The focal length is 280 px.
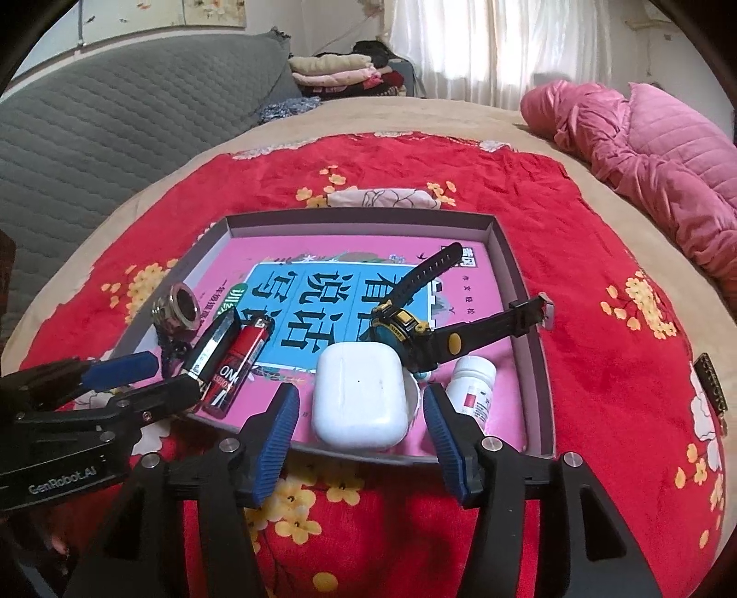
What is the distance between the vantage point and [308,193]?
1.176ft

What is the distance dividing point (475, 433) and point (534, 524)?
0.097 meters

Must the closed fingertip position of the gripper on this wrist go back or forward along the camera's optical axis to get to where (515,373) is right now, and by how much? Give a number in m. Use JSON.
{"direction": "forward", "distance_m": 0.031}

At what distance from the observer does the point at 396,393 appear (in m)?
0.126

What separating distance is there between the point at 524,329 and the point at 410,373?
2.84 inches

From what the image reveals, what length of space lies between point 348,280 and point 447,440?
17.4 cm

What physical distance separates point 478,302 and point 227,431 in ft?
0.628

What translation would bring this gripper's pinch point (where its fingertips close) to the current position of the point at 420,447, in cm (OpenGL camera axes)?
(3.0, -3.5, -1.1)

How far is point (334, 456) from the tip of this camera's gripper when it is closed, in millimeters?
32

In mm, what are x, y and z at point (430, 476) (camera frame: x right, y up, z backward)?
(37, -87, -133)

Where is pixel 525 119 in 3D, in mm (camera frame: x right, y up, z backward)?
(581, 704, -712)

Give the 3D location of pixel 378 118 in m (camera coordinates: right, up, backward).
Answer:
(0.051, 0.647, -0.772)

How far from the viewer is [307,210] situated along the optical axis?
281mm

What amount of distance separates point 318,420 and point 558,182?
52.0 cm

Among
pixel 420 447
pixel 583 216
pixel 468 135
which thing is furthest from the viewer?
pixel 468 135

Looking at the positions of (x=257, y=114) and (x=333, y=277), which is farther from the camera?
(x=257, y=114)

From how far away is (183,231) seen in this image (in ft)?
1.112

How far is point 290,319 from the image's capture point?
21.2 centimetres

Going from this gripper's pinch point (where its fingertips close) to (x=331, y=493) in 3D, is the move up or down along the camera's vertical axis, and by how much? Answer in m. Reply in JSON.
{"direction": "down", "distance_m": 0.061}

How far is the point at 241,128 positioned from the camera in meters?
0.958

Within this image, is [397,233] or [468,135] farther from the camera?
[468,135]

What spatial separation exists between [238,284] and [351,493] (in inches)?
8.03

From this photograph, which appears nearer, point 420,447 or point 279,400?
point 279,400

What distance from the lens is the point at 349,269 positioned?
247mm

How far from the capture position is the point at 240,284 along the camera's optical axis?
0.249 m

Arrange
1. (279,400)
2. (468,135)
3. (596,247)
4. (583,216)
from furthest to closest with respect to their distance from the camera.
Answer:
(468,135), (583,216), (596,247), (279,400)

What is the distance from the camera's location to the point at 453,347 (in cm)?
14.8
